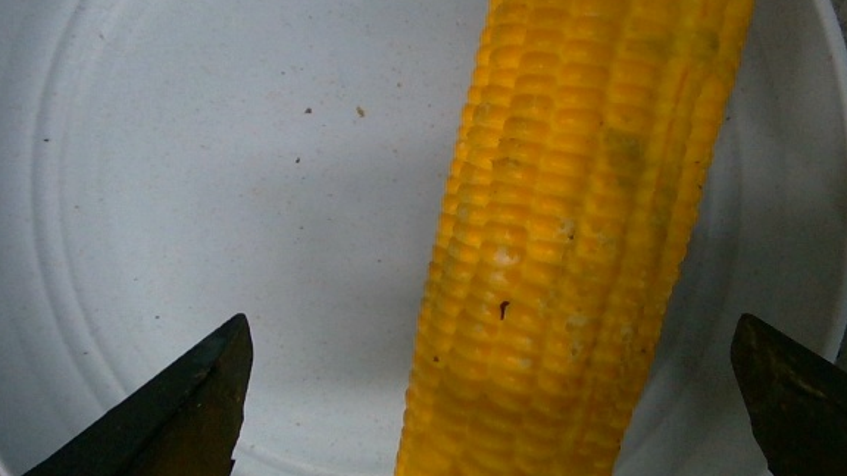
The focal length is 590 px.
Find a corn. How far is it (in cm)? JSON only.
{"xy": [606, 65], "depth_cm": 9.5}
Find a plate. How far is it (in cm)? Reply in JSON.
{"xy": [221, 33], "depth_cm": 15.4}
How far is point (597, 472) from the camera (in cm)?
10.3
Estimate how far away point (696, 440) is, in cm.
12.5
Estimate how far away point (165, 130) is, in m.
0.158
